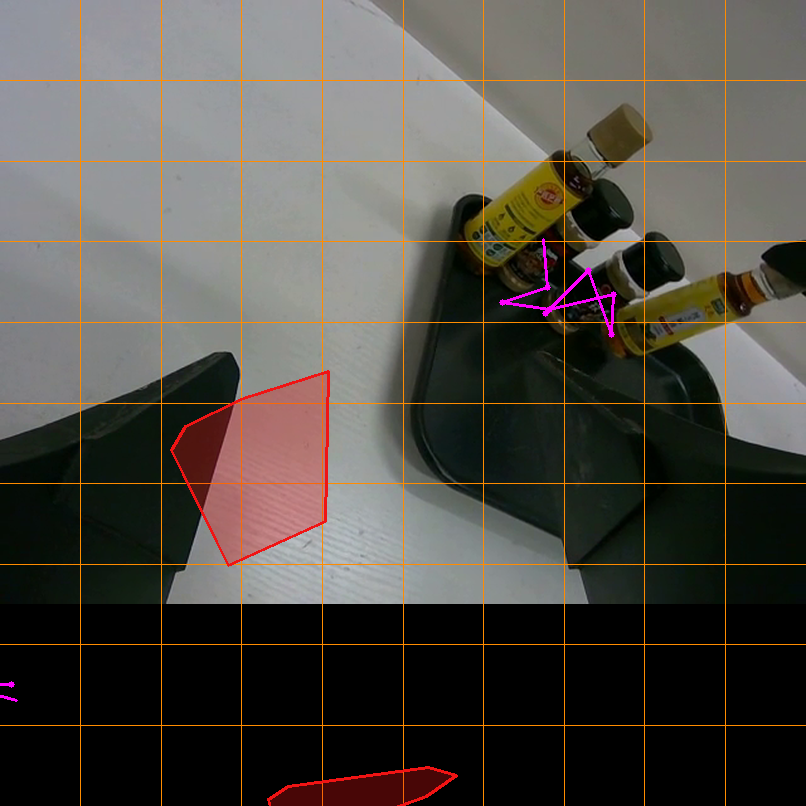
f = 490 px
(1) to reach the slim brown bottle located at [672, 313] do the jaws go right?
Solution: Yes.
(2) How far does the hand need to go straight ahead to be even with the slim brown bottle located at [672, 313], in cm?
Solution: Around 14.8cm.
